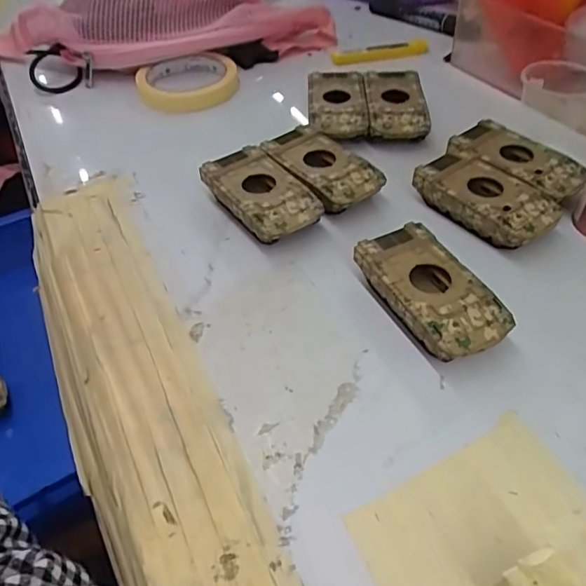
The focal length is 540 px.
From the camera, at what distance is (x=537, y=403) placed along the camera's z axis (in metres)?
0.286

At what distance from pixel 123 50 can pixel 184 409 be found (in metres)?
0.403

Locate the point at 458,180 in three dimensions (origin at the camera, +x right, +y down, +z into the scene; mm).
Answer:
(116, -79, 380)

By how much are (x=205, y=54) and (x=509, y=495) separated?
1.602 feet

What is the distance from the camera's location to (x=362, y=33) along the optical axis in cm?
65.5

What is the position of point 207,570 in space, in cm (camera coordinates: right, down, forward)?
(-3.7, 12.1, 23.5)

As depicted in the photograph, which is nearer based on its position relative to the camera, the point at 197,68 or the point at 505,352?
the point at 505,352

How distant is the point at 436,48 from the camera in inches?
23.27

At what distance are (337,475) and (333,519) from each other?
2.1cm

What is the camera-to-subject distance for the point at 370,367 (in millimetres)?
305

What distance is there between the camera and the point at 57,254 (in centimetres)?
37.3

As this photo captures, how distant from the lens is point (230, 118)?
0.556 metres

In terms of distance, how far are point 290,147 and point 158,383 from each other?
0.708 feet

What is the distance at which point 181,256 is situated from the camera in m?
0.368

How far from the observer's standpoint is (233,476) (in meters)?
0.263

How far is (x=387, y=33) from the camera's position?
0.655m

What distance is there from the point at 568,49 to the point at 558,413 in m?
0.313

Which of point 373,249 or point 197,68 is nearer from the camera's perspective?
point 373,249

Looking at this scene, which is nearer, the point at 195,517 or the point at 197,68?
the point at 195,517

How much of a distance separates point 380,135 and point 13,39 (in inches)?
16.52

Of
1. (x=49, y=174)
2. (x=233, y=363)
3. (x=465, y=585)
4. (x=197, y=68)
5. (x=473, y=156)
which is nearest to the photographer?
(x=465, y=585)

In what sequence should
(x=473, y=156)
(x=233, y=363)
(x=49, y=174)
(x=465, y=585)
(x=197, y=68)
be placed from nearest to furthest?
(x=465, y=585) → (x=233, y=363) → (x=473, y=156) → (x=49, y=174) → (x=197, y=68)

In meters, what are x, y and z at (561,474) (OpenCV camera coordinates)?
(0.129, 0.087, 0.259)
